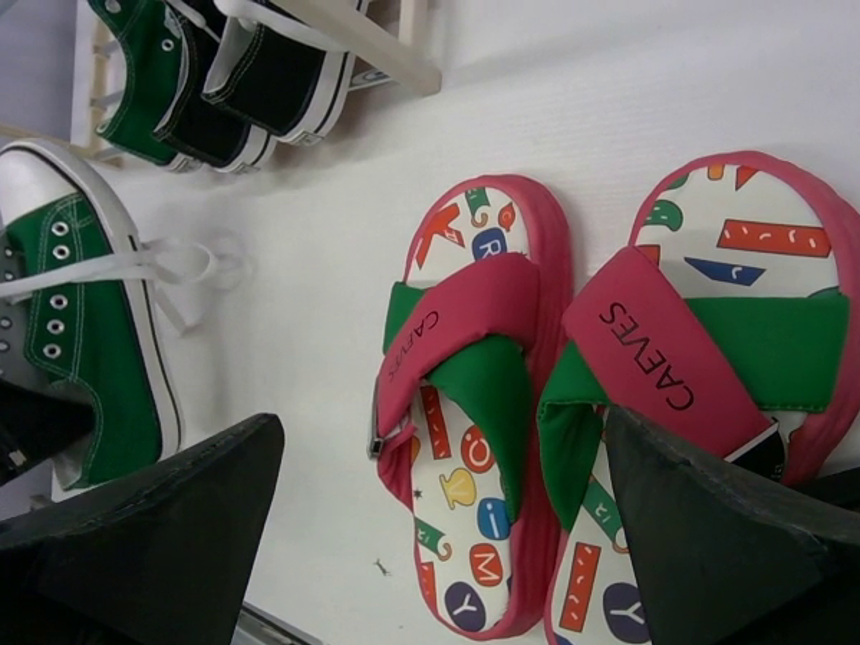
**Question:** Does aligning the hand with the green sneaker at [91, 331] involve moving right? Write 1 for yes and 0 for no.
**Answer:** 0

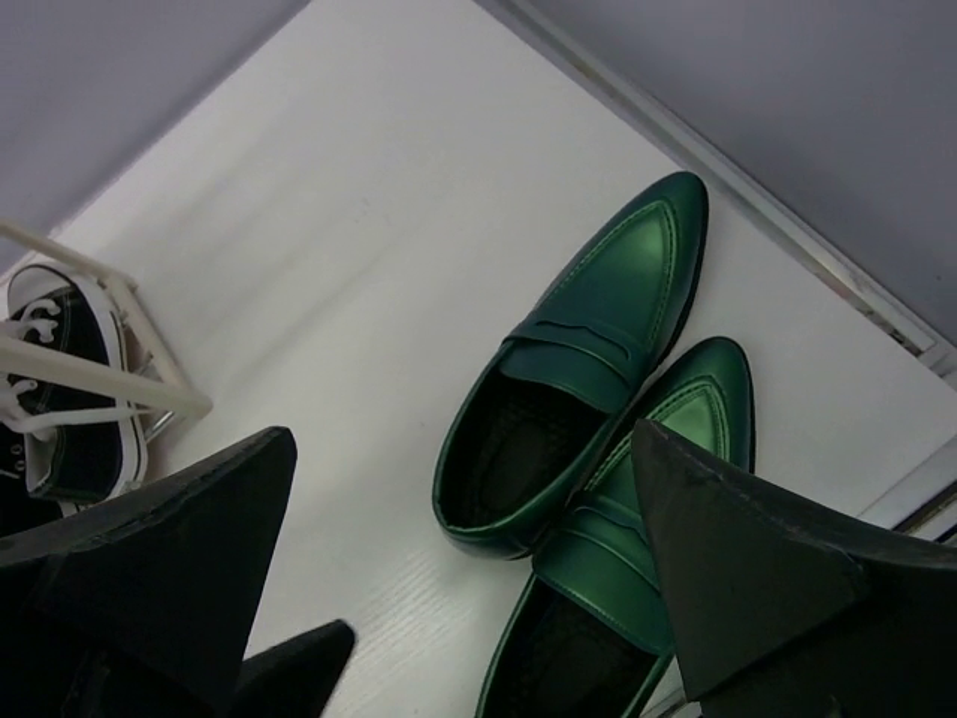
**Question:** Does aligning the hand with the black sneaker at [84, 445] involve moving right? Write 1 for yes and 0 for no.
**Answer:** 0

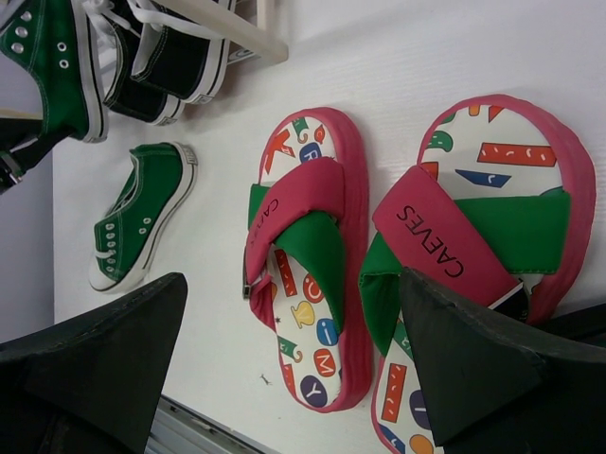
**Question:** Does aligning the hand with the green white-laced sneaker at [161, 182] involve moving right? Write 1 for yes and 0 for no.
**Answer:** 0

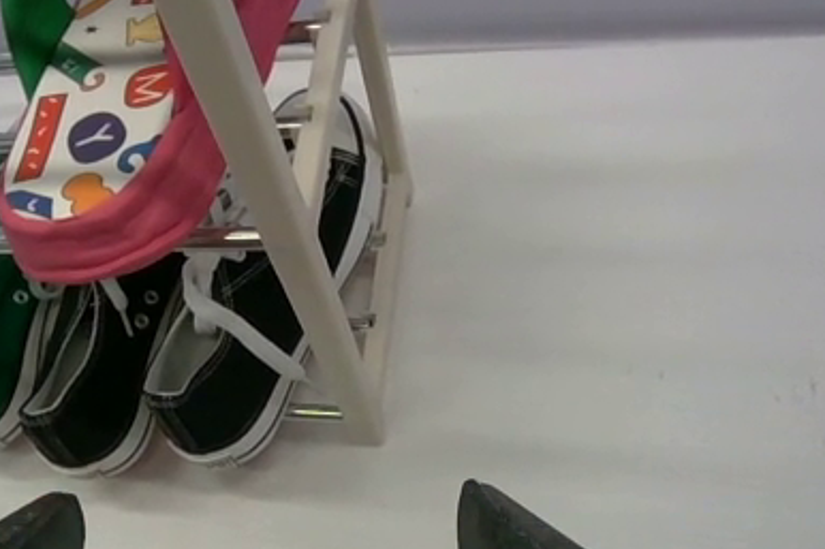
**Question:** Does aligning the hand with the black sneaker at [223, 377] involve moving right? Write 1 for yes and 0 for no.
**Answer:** 0

